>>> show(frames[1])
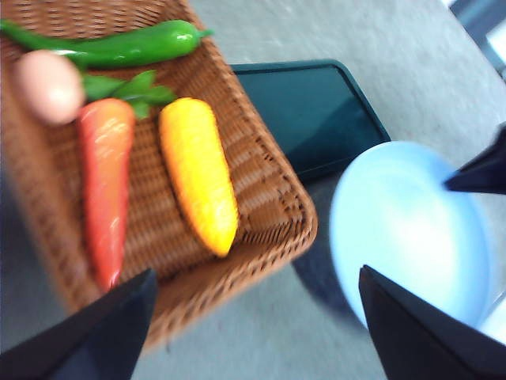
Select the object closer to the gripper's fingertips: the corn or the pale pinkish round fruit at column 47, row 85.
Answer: The corn.
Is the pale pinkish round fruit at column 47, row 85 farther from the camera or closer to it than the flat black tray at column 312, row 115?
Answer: Closer.
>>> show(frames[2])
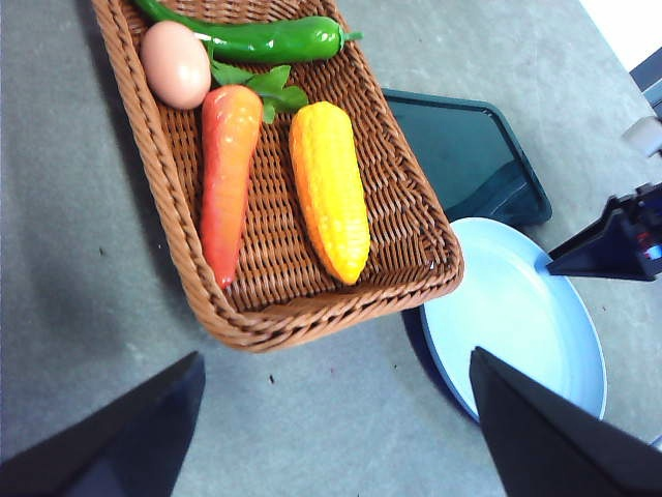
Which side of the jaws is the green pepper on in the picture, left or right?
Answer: Left.
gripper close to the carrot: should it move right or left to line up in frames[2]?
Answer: Left.
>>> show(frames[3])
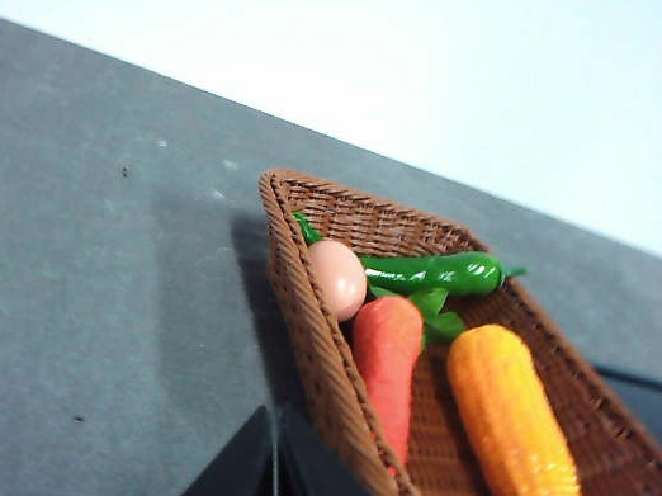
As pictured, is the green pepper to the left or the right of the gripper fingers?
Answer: Right.
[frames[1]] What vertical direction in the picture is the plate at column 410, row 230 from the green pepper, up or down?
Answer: Down.
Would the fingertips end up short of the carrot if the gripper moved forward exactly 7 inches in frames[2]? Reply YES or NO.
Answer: YES.
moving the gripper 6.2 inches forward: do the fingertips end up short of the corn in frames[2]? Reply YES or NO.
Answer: YES.
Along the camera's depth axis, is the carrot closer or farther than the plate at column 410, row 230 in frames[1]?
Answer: Closer.
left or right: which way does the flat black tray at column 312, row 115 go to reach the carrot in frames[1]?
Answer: Left.
